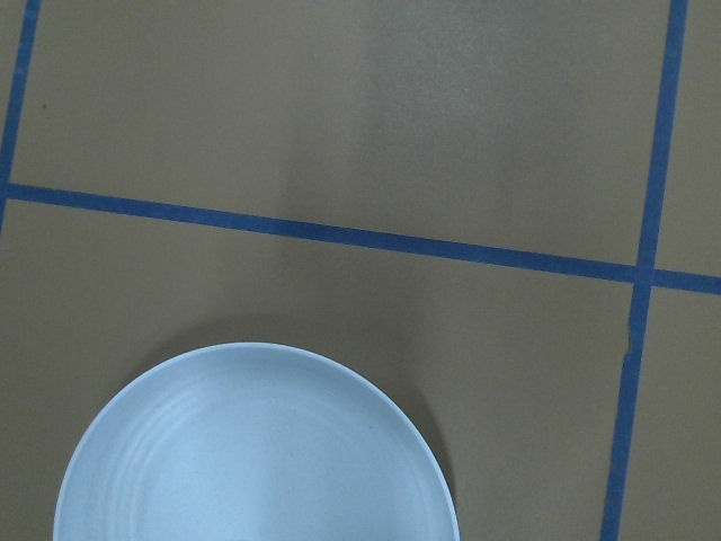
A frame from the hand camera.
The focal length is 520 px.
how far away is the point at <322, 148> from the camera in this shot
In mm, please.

317mm

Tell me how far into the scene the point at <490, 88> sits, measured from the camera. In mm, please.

310mm

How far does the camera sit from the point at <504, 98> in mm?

309mm

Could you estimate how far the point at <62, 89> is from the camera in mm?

331mm

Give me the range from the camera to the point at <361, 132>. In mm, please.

316mm

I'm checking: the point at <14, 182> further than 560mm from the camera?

no

